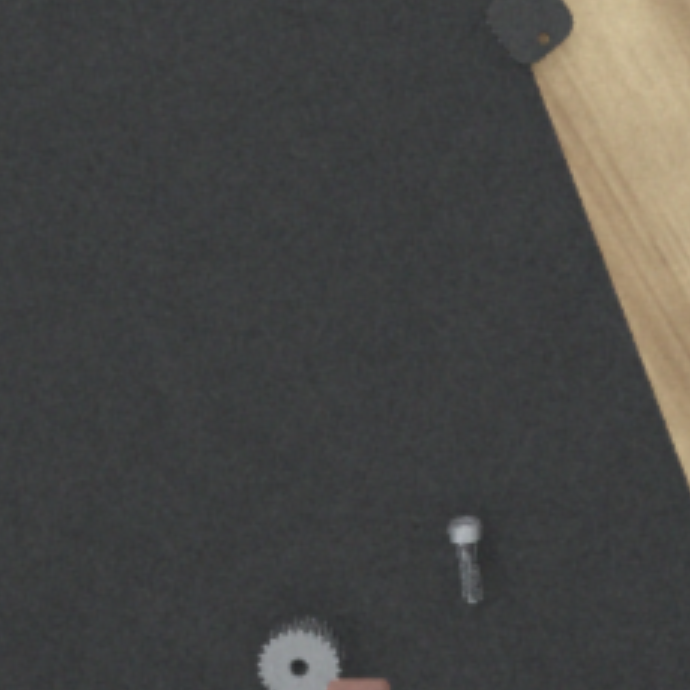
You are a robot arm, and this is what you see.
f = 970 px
Range to the spot at pixel 409,406? I need it in cm.
Answer: 36.7 cm
Range to the key seen at 523,10? I need it in cm.
Answer: 33.6 cm
Less than 24 cm between the lens and the gear seen at 301,658?
Answer: No
